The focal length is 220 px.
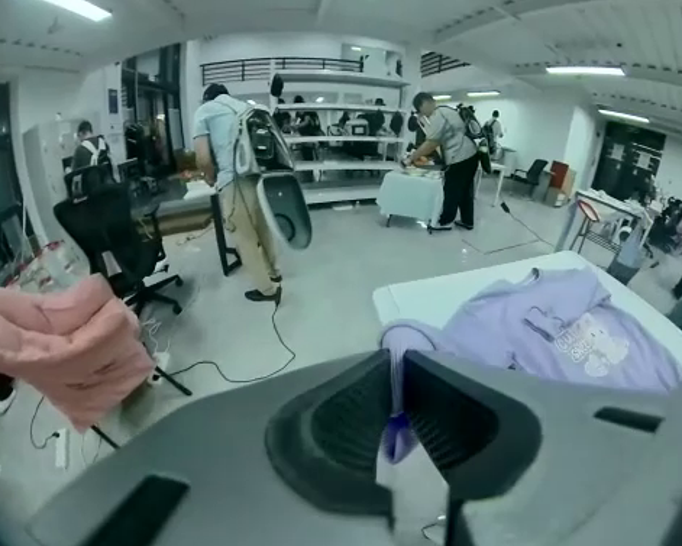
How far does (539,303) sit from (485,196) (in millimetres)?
4295

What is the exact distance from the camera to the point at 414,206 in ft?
7.251

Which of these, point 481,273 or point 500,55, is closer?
point 481,273

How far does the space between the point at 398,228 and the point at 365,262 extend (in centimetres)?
83.6

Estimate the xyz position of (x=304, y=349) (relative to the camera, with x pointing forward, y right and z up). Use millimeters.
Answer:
(1333, -226, -463)

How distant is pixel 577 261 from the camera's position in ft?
1.590

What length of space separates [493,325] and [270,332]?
134.4 cm

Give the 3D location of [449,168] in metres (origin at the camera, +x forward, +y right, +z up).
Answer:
(1.975, 1.139, 1.124)

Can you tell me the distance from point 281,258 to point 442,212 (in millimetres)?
1866

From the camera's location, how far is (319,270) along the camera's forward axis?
1976 mm

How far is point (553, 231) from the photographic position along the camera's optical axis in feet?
7.624

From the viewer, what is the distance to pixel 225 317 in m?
1.541

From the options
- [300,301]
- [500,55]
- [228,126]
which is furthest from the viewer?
[500,55]

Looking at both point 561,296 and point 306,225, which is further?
point 306,225

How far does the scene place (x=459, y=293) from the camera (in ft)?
1.491

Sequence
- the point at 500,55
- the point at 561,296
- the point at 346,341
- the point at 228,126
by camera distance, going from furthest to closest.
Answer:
the point at 500,55 → the point at 346,341 → the point at 228,126 → the point at 561,296

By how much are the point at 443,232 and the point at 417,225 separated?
1.150ft

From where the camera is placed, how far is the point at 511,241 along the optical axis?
2.144 metres

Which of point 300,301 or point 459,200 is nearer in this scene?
point 300,301

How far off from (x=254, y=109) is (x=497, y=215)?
11.374 ft

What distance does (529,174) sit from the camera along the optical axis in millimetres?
3197

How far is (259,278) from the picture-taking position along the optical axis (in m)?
1.569

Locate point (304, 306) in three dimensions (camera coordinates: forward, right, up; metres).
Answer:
(1.633, -0.266, -0.244)
